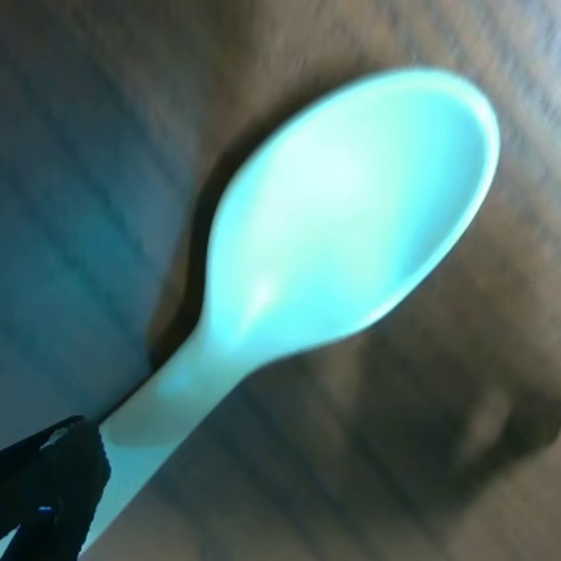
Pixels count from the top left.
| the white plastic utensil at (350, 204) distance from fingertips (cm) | 4.9 |
